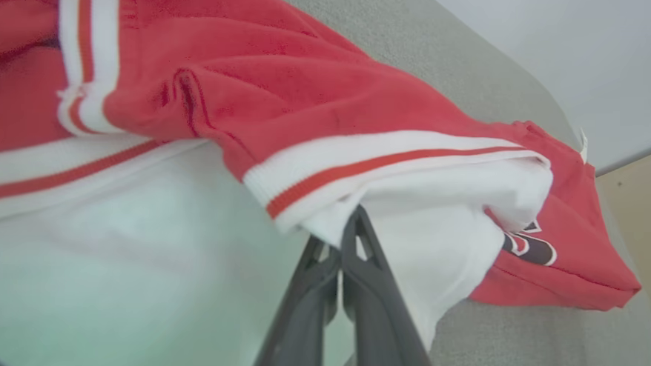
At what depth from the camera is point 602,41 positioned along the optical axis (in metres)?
0.679

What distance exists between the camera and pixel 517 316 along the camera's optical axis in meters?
0.241

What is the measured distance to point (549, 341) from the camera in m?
0.259

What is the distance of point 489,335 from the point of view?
21.4 cm

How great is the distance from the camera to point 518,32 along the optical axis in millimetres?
655

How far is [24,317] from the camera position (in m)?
0.093

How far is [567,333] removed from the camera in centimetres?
27.9

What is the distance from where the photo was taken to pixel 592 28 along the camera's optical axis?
0.653 m

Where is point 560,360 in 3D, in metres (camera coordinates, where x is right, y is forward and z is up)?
(0.182, 0.259, -0.137)

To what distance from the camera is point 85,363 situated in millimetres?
97
